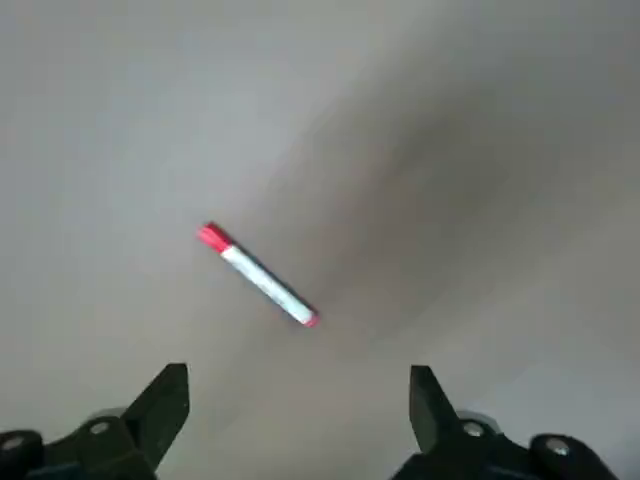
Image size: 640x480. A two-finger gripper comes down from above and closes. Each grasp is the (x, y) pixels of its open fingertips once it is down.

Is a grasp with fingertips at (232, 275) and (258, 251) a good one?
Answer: Yes

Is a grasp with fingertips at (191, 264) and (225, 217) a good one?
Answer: No

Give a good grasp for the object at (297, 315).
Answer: [[247, 287], [272, 262]]

